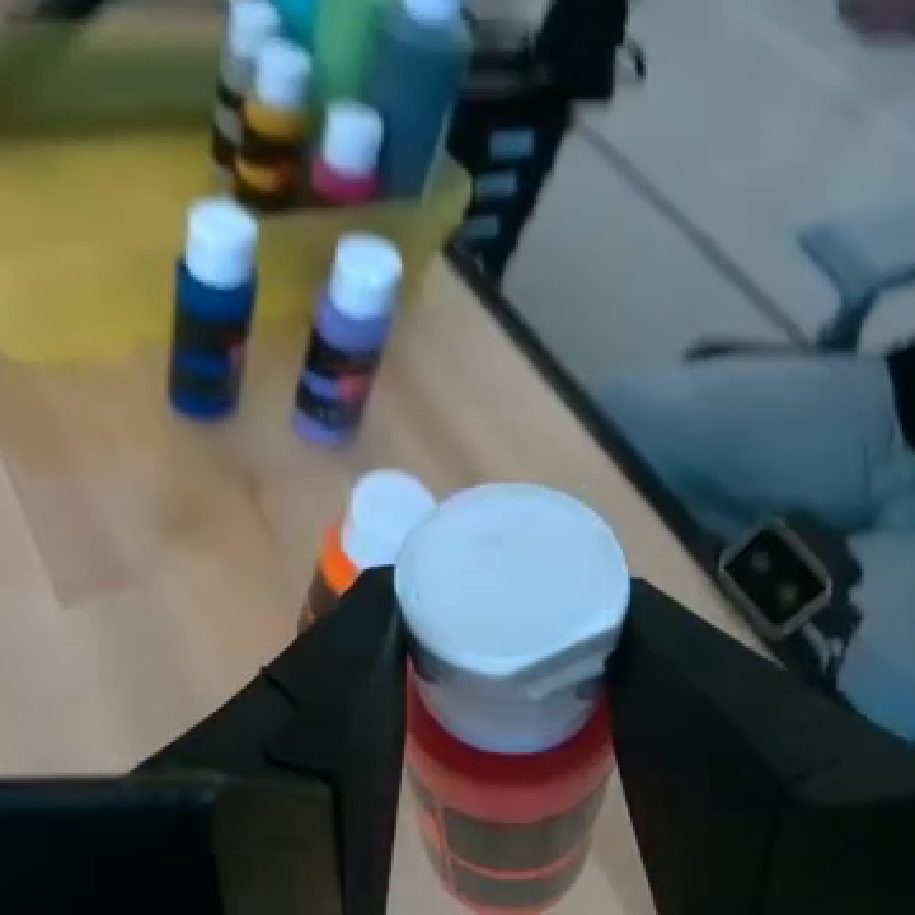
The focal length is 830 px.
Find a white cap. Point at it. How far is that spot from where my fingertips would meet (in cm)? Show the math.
Where the fingertips would meet: pixel (503, 609), depth ≈ 11.0 cm
White cap: pixel (512, 568), depth ≈ 9.7 cm
Forward = object depth - fingertip depth = 9.7 - 11.0 = -1.3 cm
Right of the fingertips ≈ 0.0 cm
Down from the fingertips ≈ -0.7 cm
Total distance = √(forward² + right² + down²) = √((-1.3)² + 0.0² + (-0.7)²) = 1.5 cm
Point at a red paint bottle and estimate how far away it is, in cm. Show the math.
Location: (354, 128)
Opposite edges: (342, 205), (351, 102)
Apparent span = √((351 - 342)² + (205 - 102)²) = 103 px
Physical span ≈ 5.0 cm
Depth = focal length · physical span / apparent span = 830 · 5.0 / 103 = 40.3 cm
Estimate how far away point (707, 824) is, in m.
0.07
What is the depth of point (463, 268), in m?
0.51
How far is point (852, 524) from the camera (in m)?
0.85
